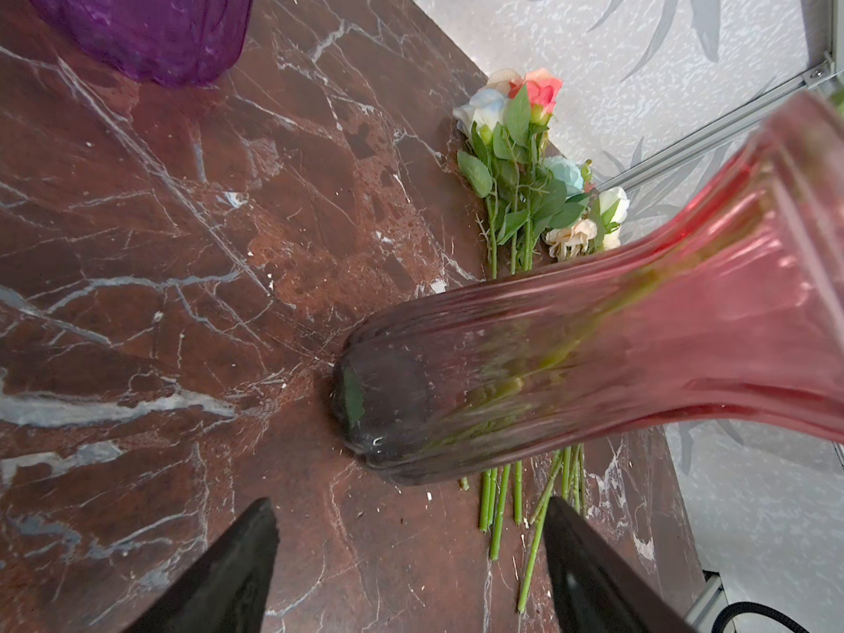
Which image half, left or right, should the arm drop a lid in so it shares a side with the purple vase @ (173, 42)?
left
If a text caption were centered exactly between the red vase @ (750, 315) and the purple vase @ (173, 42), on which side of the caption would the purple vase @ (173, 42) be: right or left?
left
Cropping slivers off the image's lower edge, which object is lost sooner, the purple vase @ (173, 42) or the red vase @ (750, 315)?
the red vase
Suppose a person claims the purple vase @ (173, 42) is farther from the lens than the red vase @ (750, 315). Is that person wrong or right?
right
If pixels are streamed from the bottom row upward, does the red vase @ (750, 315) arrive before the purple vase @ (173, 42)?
yes
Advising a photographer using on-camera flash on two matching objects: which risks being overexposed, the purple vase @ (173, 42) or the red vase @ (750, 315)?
the red vase
